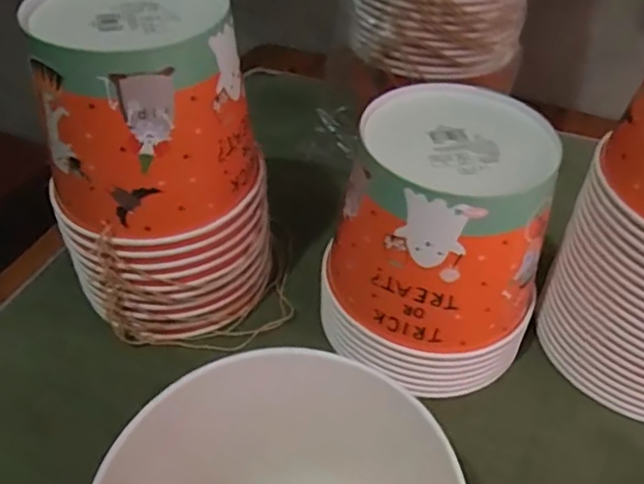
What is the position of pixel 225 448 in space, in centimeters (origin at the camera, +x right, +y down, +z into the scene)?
(-5.1, 10.8, 31.9)

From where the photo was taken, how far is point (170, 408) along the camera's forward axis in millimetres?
304

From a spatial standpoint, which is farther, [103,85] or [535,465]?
[535,465]

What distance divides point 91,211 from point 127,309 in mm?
93

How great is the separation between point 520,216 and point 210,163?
20.6 cm

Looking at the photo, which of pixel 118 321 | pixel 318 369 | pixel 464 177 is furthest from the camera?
pixel 118 321

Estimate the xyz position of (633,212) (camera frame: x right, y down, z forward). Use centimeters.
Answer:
(19.6, -1.8, 38.3)

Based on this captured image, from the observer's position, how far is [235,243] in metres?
0.47

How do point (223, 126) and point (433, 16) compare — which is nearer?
point (223, 126)

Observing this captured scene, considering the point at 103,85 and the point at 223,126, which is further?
the point at 223,126

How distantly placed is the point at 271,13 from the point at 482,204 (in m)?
0.66

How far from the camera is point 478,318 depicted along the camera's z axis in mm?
417

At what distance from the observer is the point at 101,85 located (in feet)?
1.17

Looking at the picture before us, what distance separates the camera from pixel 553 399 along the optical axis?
46.8 centimetres

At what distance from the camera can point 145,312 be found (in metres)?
0.48

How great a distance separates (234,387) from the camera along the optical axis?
320 millimetres

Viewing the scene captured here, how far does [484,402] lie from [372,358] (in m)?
0.10

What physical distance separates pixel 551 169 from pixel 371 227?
11.9 cm

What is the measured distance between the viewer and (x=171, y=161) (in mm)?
396

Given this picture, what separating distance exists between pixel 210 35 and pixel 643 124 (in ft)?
0.89

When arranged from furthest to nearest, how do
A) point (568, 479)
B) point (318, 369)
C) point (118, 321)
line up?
1. point (118, 321)
2. point (568, 479)
3. point (318, 369)

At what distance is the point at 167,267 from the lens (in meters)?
0.45

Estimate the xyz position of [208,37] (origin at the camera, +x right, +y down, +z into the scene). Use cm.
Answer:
(-7.0, -12.5, 37.3)
